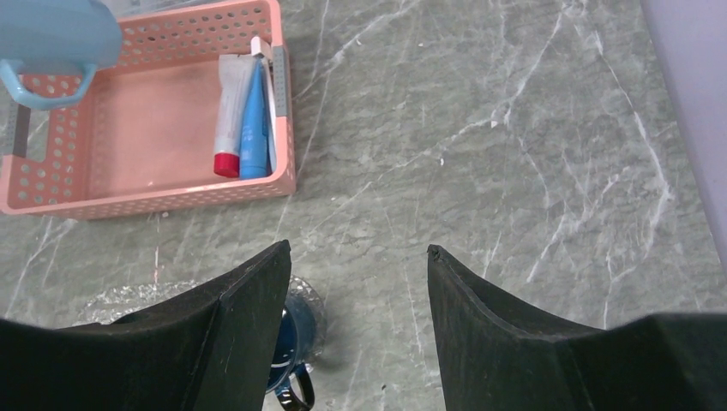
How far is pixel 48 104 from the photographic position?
0.297m

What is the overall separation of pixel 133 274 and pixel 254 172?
18.8 cm

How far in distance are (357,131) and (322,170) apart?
2.46 inches

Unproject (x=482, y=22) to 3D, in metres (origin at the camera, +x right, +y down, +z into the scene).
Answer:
(0.138, -0.223, 0.455)

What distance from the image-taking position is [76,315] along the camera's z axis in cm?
42.1

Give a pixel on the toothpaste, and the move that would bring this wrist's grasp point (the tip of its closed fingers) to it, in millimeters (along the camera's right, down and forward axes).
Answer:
(251, 128), offset (-126, -102, 265)

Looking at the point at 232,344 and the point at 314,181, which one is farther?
the point at 314,181

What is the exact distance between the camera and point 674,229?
14.98 inches

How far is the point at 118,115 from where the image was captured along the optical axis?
472 mm

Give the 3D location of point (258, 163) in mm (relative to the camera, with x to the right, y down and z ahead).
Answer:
(-123, -45, 411)

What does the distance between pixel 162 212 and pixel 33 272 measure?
171mm

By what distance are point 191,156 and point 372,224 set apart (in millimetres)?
236

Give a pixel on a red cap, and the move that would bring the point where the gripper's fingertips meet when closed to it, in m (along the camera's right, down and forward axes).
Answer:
(226, 165), offset (-0.153, -0.061, 0.261)

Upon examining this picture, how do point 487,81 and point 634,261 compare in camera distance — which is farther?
point 487,81

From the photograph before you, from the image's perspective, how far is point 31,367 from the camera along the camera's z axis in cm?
4.1

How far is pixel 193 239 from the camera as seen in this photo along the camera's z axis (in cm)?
42.8

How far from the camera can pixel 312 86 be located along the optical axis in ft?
1.503

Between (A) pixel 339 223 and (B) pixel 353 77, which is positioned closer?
(A) pixel 339 223

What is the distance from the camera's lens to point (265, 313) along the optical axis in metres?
0.115
